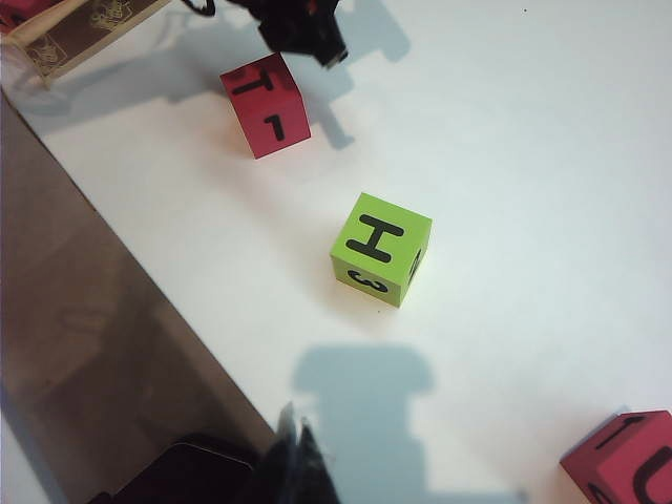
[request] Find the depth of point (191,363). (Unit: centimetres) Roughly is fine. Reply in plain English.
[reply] Depth: 110 centimetres.
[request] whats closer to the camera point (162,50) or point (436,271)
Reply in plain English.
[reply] Closer: point (436,271)
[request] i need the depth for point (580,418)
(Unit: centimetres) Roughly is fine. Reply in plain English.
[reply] That's 30 centimetres.
